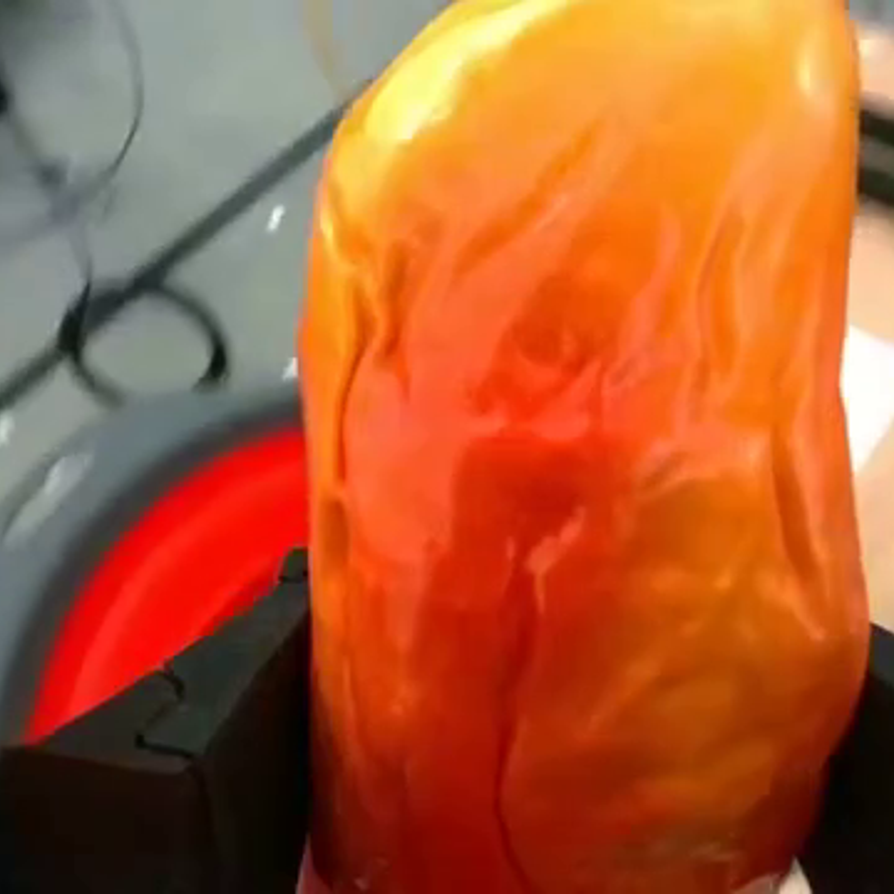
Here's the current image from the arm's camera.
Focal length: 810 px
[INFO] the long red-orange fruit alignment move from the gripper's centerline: right by 0.1 centimetres, up by 3.4 centimetres
